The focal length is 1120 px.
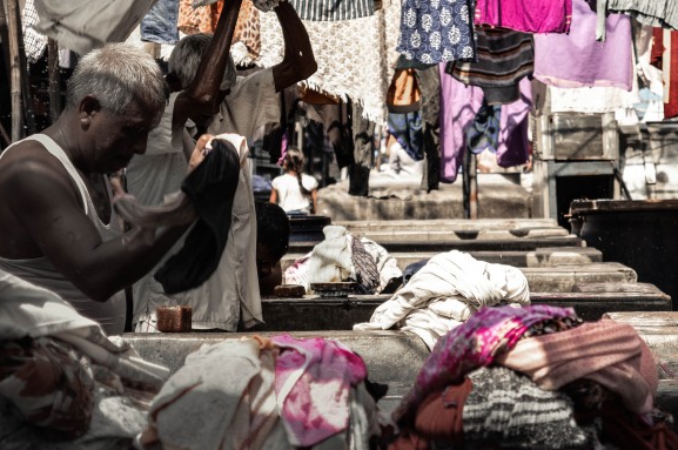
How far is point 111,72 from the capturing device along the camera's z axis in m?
3.17

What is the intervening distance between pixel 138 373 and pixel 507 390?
104 centimetres

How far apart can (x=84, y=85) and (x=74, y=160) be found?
22 centimetres

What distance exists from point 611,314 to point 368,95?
9.32 feet

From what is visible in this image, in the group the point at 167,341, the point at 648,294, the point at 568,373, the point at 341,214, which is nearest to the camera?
the point at 568,373

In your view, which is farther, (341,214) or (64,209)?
(341,214)

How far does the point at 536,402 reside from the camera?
9.11 ft

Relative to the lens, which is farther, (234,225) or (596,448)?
(234,225)

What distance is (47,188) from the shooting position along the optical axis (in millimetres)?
3007

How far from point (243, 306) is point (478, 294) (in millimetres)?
1228

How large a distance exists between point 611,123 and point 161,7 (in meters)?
16.7

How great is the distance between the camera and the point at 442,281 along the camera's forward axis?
5276 millimetres

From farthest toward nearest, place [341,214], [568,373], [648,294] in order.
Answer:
[341,214] → [648,294] → [568,373]

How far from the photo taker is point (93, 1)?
213 inches

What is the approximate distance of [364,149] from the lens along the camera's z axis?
18361 millimetres

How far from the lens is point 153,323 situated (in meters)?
5.63

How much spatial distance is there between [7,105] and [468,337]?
33.1ft

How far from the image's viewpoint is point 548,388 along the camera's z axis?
2.82 metres

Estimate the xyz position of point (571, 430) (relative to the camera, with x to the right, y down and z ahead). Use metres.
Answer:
(0.58, 0.51, 2.77)

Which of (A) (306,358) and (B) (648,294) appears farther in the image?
(B) (648,294)

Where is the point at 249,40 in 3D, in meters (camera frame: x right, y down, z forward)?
(-0.61, -1.27, 7.75)

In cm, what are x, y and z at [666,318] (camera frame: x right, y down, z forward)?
(186, 53, 628)

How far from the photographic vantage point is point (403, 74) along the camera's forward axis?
12.3m
